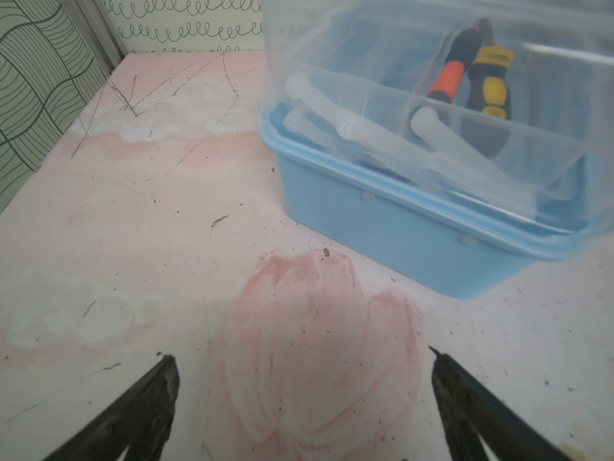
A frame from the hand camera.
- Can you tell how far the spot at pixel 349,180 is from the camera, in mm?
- 119mm
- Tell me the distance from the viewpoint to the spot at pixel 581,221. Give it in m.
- 0.093m
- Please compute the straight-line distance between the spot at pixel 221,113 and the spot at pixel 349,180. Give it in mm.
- 195mm
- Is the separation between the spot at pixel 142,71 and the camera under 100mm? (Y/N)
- N
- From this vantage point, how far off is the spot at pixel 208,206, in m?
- 0.195m
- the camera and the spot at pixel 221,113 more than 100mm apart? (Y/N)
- Y
